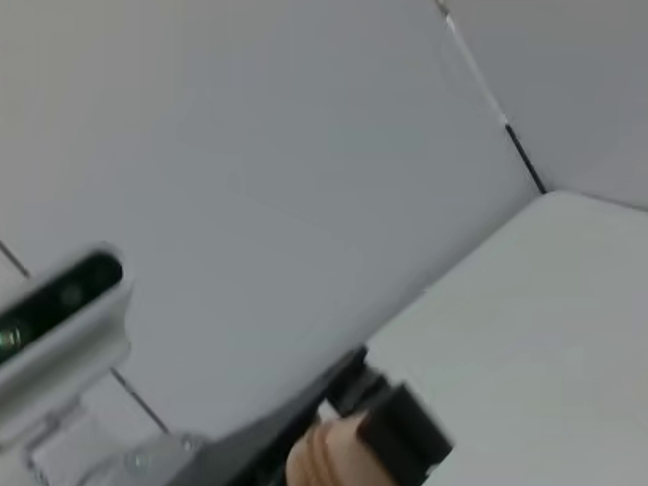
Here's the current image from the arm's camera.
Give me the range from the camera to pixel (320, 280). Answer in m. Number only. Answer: 0.857
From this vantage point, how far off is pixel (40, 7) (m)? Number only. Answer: 0.721
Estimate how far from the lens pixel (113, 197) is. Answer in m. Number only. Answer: 0.774
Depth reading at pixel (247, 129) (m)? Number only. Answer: 0.801
